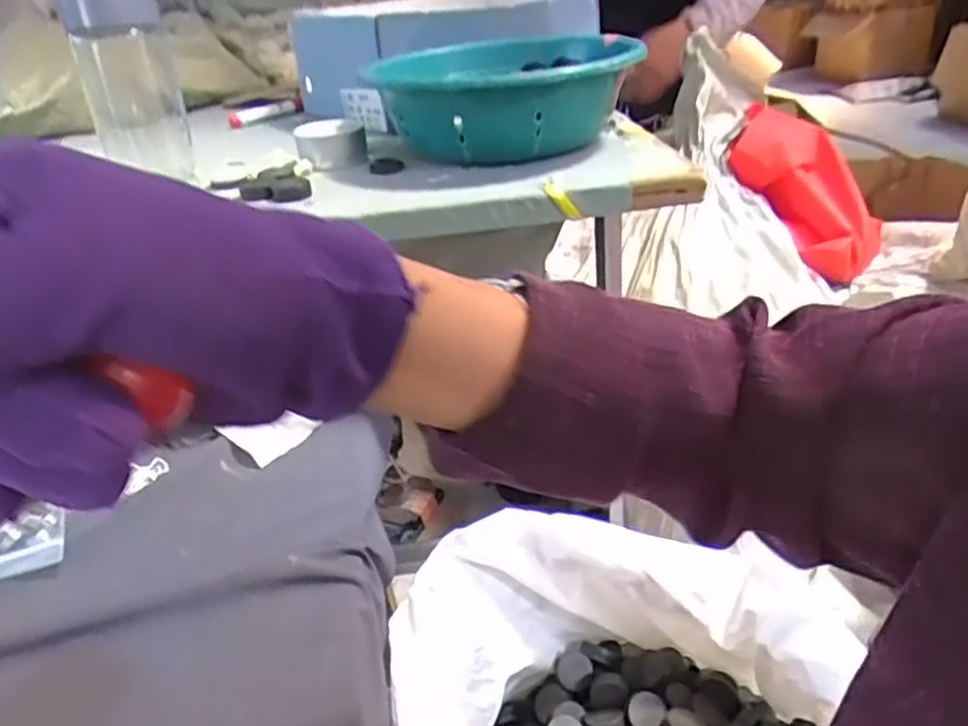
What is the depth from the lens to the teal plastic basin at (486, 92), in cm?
71.5
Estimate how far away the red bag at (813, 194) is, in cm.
110.3
